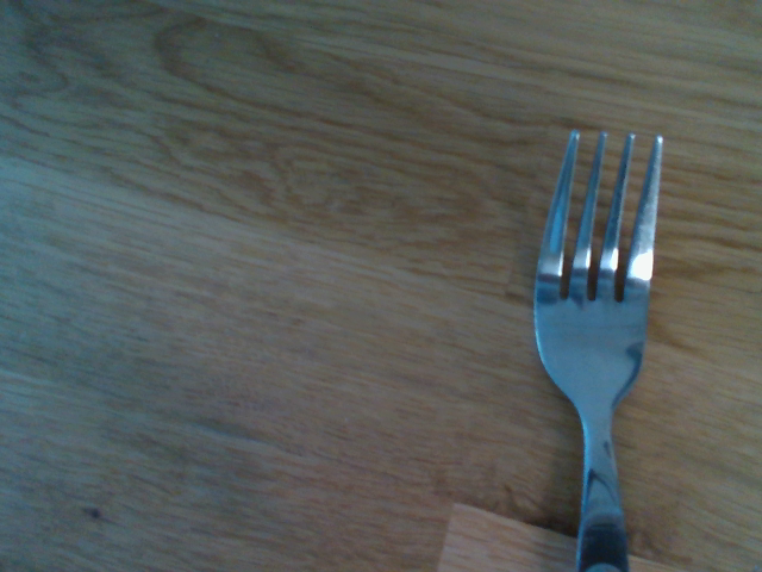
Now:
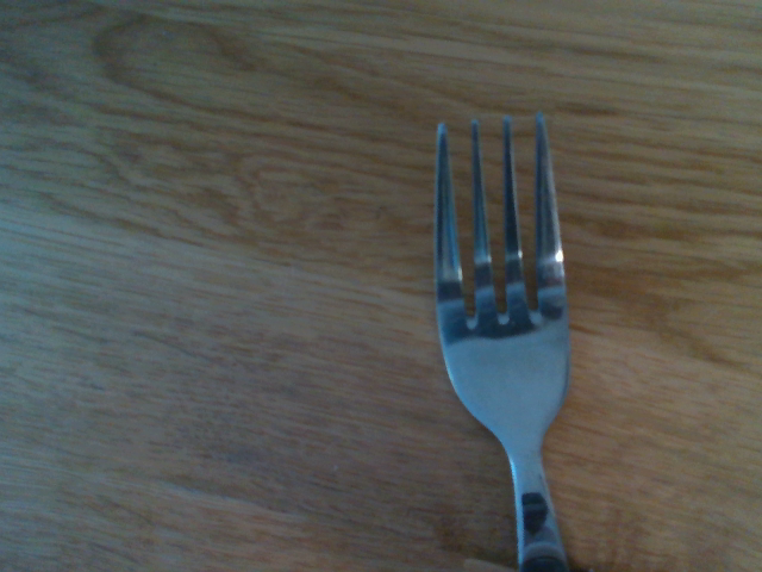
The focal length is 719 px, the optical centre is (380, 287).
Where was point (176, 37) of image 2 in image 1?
[226, 39]
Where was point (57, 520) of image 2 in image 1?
[101, 451]
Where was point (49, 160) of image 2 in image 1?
[109, 139]
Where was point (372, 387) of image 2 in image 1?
[381, 352]
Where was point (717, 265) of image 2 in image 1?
[683, 264]
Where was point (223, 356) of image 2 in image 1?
[253, 318]
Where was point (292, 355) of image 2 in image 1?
[313, 321]
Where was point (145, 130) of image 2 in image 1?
[195, 118]
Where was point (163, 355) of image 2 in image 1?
[201, 314]
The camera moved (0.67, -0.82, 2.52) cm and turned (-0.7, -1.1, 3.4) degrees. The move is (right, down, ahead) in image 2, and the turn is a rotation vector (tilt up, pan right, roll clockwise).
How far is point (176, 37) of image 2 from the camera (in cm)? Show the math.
Match in image 1: (226, 39)
Lens distortion: small
Without the rotation = (226, 39) rotated by (0.7, 1.1, -3.4) degrees = (225, 39)
Parallax in x = 225 - 176 = 49 px
Pixels from centre = 225 - 380 = -155 px
Depth = (focal length · move right - pixels from centre · move ahead) / parallax = (719 · 0.67 - (-155) · 2.52) / 49 = (481.73 - (-390.6)) / 49 = 872.33 / 49 = 17.8 cm
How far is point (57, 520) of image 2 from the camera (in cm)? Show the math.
Match in image 1: (101, 451)
Lens distortion: small
Without the rotation = (101, 451) rotated by (0.7, 1.1, -3.4) degrees = (127, 456)
Parallax in x = 127 - 57 = 70 px
Pixels from centre = 127 - 380 = -253 px
Depth = (focal length · move right - pixels from centre · move ahead) / parallax = (719 · 0.67 - (-253) · 2.52) / 70 = (481.73 - (-637.56)) / 70 = 1119.29 / 70 = 16.0 cm
